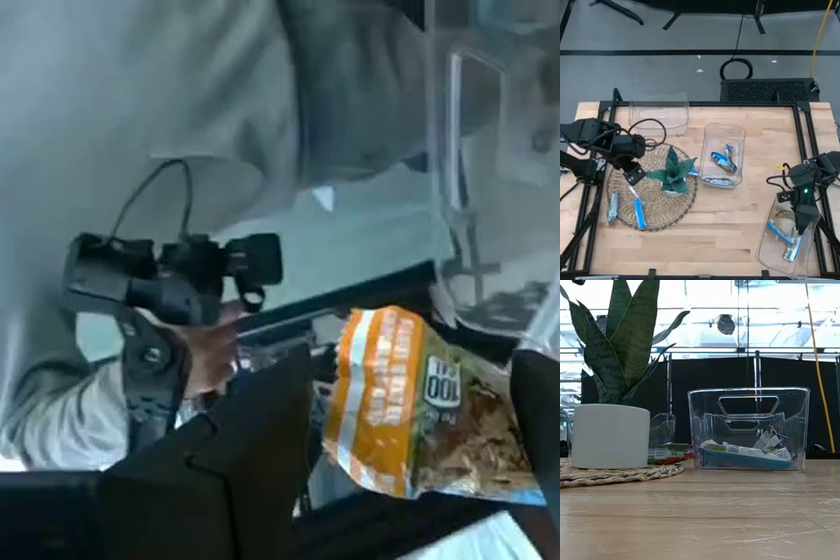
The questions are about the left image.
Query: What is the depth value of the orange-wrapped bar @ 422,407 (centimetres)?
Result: 9.1 centimetres.
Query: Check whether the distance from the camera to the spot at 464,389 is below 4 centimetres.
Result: No.
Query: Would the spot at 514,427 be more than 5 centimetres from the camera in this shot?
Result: Yes.
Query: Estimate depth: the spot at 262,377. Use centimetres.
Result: 8.9 centimetres.
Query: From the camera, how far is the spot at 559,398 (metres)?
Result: 0.077 metres.
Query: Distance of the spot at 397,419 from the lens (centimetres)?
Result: 9.1 centimetres.
